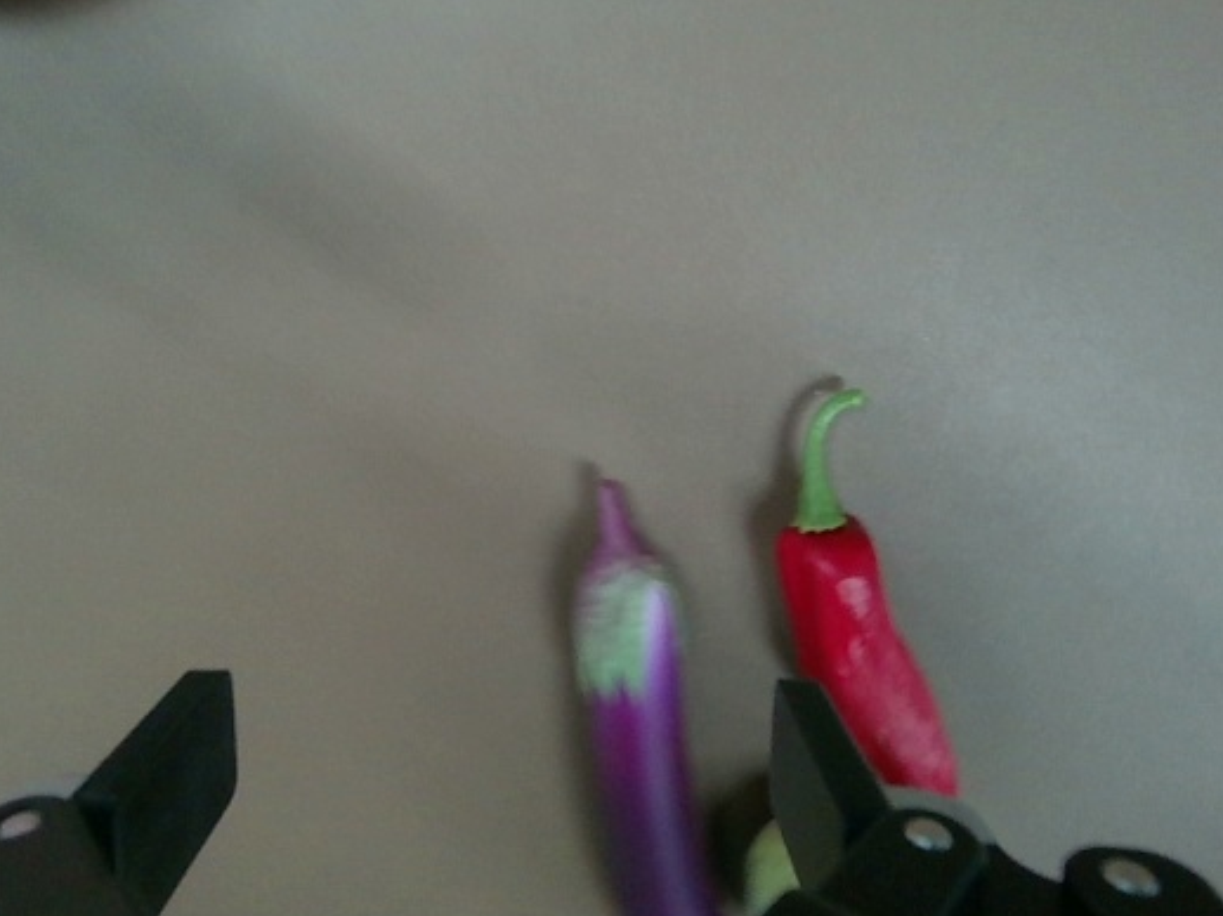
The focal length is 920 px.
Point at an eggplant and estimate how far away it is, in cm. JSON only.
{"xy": [638, 730], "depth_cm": 32.8}
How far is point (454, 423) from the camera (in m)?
0.341
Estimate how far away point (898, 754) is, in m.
0.331
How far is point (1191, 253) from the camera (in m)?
0.317
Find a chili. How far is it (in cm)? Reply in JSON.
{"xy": [862, 633], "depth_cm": 31.8}
